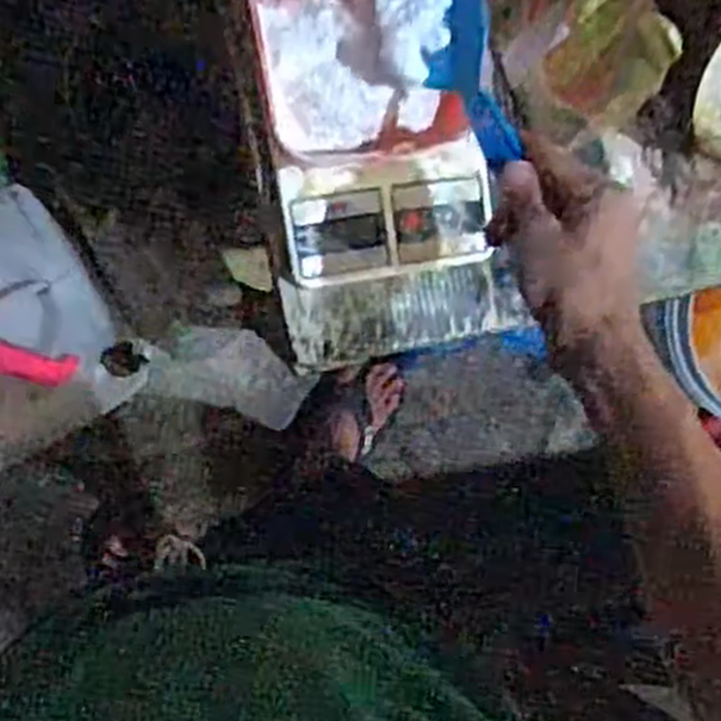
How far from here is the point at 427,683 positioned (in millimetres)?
599

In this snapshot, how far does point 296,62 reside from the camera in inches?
26.63

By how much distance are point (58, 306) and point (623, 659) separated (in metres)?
0.785

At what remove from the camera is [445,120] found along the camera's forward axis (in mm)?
704

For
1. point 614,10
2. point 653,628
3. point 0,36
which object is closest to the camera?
point 653,628

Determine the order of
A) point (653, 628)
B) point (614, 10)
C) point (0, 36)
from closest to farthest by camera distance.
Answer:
point (653, 628)
point (614, 10)
point (0, 36)

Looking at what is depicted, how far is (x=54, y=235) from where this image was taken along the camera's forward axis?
1.084 metres

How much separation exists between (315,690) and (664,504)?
29.1 cm

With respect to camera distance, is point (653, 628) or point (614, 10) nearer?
point (653, 628)

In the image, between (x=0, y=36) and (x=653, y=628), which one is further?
(x=0, y=36)

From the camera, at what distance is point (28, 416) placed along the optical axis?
3.430 feet

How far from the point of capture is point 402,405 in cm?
74.3

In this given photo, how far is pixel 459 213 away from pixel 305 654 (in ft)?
1.111

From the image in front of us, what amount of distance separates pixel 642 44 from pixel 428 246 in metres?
0.189

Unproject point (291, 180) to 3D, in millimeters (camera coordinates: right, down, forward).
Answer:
(-50, -121, 699)

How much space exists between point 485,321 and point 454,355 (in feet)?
0.113

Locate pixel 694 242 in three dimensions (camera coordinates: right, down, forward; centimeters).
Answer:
(26.0, -8.5, 77.8)

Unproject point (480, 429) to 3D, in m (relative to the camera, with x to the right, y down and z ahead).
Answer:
(0.092, 0.058, 0.737)

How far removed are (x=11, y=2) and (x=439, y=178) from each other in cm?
92.1

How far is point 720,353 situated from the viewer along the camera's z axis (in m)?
1.256

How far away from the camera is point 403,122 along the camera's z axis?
682 millimetres

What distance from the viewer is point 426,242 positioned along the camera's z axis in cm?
72.6
